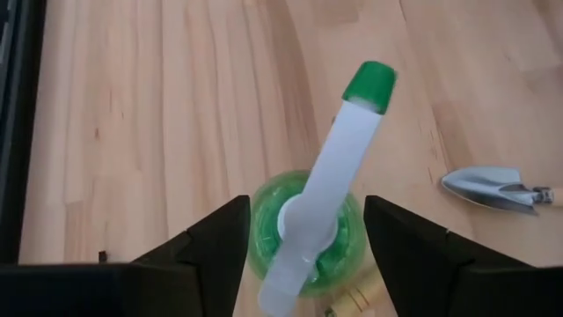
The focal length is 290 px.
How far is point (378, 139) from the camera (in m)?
0.261
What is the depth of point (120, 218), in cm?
25.1
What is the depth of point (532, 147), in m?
0.252
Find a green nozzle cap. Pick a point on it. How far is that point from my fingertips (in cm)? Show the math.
Where the fingertips would meet: pixel (310, 210), depth: about 11.0 cm
Green nozzle cap: pixel (370, 86), depth: about 9.2 cm
Forward = object depth - fingertip depth = 9.2 - 11.0 = -1.8 cm
Right of the fingertips: about 1.8 cm
Down from the fingertips: about -4.3 cm
Straight-line distance = sqrt(forward^2 + right^2 + down^2) = sqrt((-1.8)^2 + 1.8^2 + (-4.3)^2) = 5.0 cm
